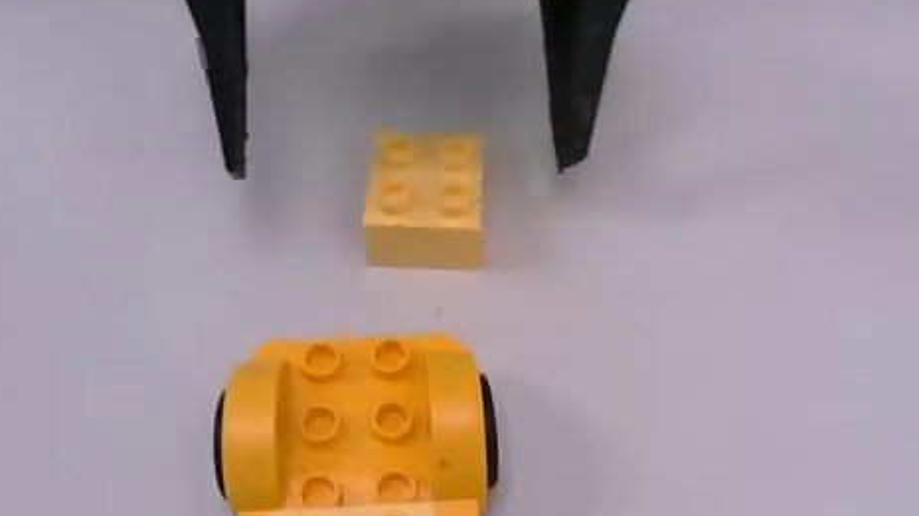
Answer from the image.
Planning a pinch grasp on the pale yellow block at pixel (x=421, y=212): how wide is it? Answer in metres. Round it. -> 0.03m.
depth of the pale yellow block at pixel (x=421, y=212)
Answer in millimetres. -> 208mm.
